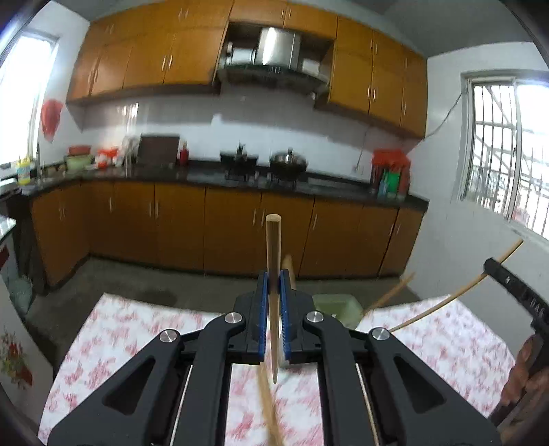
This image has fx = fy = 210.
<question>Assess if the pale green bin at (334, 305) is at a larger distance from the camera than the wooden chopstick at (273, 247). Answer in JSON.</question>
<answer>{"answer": true}</answer>
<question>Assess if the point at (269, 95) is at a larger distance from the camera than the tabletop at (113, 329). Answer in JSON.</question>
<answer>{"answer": true}</answer>
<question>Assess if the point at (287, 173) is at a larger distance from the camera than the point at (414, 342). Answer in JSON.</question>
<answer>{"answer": true}</answer>
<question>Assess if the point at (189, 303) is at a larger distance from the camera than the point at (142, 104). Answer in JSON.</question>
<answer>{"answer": false}</answer>
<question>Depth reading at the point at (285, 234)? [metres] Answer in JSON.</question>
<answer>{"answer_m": 1.55}</answer>
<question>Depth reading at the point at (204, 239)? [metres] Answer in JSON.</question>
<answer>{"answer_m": 1.47}</answer>
